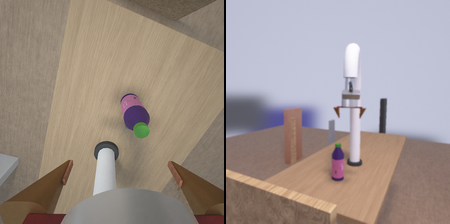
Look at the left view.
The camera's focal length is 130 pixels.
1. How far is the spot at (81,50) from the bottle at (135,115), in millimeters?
Just about 231 millimeters.
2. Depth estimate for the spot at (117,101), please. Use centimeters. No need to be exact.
I'd say 42 centimeters.
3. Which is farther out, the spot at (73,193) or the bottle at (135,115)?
The spot at (73,193), by depth.
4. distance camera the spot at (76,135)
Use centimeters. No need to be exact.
Maybe 46 centimeters.
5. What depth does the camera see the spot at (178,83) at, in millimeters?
It's roughly 396 millimeters from the lens.
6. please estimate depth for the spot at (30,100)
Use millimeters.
Depth: 1305 millimeters.
